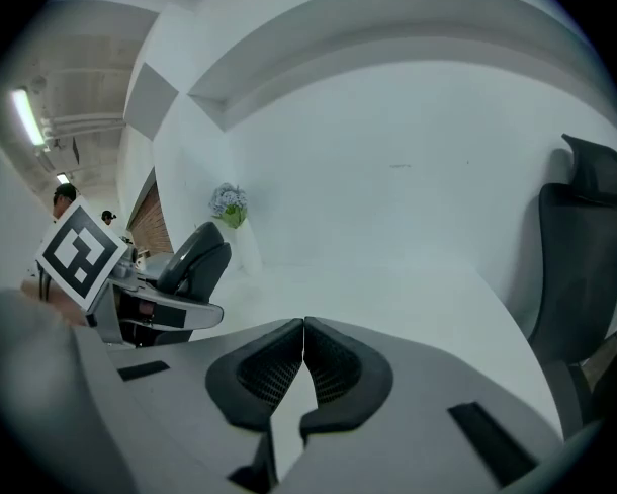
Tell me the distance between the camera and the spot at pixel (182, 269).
approximately 13.9 cm
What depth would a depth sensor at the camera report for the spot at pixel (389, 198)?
approximately 34.7 cm
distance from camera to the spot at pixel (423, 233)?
approximately 33.7 cm
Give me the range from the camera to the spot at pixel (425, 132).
approximately 25.3 cm
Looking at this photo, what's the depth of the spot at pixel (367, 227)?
approximately 39.6 cm
